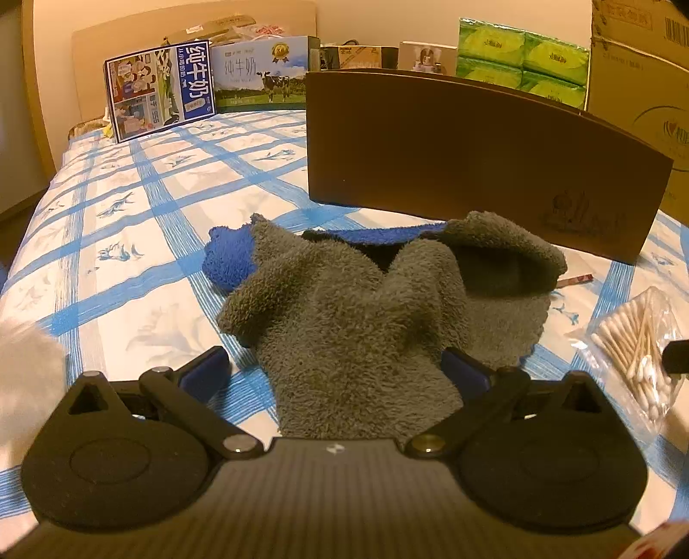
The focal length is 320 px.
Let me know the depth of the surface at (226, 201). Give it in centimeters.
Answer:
The surface at (226, 201) sits about 29.6 cm away.
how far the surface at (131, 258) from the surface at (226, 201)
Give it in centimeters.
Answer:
Around 11.2 cm.
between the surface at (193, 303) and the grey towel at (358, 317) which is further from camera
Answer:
It would be the surface at (193, 303).
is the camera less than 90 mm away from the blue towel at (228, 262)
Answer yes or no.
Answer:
No
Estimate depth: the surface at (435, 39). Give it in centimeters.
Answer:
That's 102.8 cm.
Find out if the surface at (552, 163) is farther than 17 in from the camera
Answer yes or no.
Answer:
No
